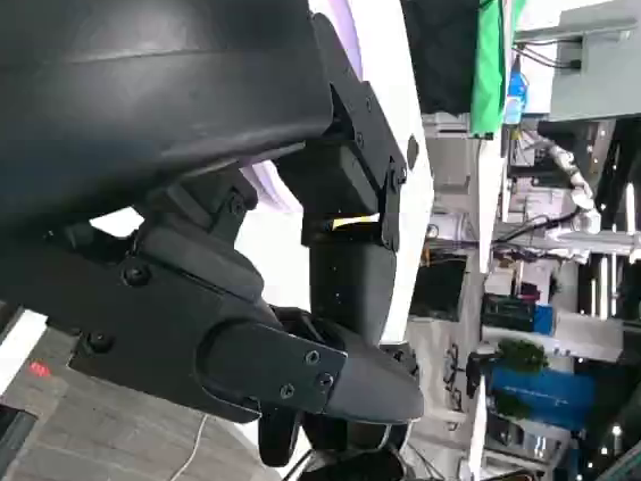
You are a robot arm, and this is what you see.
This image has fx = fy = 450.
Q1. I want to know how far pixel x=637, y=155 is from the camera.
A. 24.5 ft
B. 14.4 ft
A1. B. 14.4 ft

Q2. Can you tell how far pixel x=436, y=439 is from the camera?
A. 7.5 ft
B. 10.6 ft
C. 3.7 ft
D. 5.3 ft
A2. B. 10.6 ft

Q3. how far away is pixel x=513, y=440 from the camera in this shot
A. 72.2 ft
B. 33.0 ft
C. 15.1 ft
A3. C. 15.1 ft

